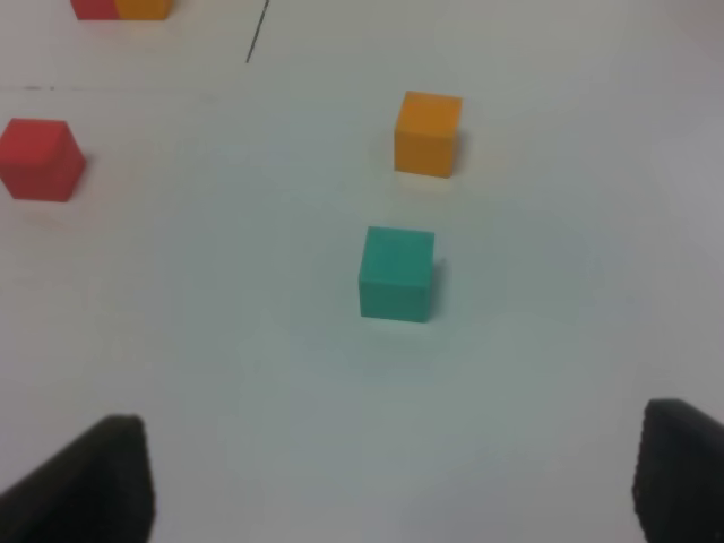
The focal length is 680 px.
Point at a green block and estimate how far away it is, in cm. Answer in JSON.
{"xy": [397, 275], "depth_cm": 38.7}
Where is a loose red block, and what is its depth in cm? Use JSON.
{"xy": [42, 160], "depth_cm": 45.2}
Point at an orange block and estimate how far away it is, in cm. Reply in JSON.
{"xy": [429, 132], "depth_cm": 45.6}
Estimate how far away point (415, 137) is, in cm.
46.0
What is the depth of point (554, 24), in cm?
59.1
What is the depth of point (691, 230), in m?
0.442
